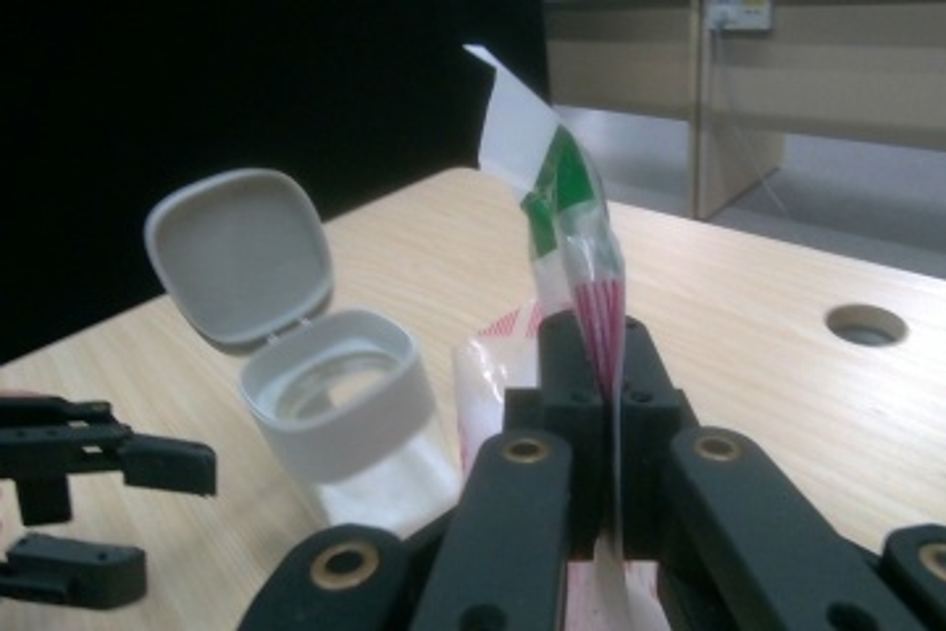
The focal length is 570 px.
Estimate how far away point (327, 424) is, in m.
0.228
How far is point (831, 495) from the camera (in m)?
0.284
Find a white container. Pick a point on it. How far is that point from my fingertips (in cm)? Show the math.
Where the fingertips would meet: at (578, 349), depth ≈ 11.2 cm
White container: at (335, 385), depth ≈ 28.6 cm
Forward = object depth − fingertip depth = 28.6 − 11.2 = 17.4 cm
Right of the fingertips ≈ -10.8 cm
Down from the fingertips ≈ 2.8 cm
Straight-line distance = √(forward² + right² + down²) = √(17.4² + (-10.8)² + 2.8²) = 20.7 cm
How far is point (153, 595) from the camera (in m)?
0.290
